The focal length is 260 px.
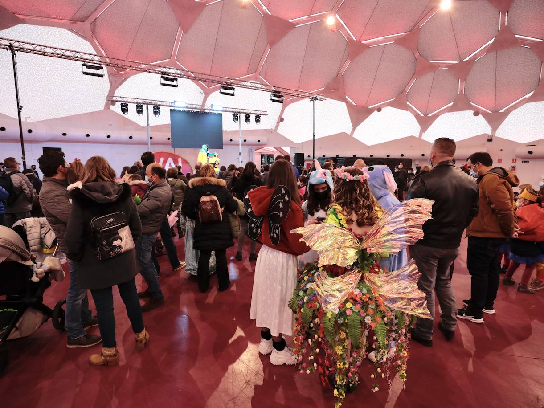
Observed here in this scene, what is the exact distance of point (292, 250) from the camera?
2.02 meters

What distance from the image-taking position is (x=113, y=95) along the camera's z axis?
13.5 m

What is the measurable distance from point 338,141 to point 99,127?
50.1 ft

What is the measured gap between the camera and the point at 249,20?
12709 millimetres

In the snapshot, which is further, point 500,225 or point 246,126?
point 246,126

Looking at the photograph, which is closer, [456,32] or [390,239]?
[390,239]

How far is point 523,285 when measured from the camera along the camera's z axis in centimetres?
367

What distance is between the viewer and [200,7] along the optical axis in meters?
11.5

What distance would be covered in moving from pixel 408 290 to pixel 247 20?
48.4 ft

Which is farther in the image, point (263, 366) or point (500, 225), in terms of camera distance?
point (500, 225)

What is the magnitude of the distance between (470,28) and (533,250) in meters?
15.7

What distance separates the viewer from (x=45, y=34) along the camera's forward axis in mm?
11010

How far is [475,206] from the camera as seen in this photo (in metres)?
2.46

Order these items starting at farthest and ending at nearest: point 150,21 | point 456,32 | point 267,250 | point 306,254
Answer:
point 456,32
point 150,21
point 306,254
point 267,250

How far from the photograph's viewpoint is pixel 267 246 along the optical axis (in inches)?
83.4

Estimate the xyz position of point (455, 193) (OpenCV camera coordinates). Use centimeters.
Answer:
(158, -9, 231)

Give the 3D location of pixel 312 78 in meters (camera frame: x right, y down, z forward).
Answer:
(2.50, -7.81, 16.14)

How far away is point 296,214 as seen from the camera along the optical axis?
200 centimetres

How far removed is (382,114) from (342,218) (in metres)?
19.4

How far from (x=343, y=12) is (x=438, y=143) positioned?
1443cm

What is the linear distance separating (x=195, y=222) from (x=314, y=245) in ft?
7.79

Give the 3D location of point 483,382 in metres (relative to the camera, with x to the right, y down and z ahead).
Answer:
(1.65, 1.40, 2.11)

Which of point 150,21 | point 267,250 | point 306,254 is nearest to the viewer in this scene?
point 267,250
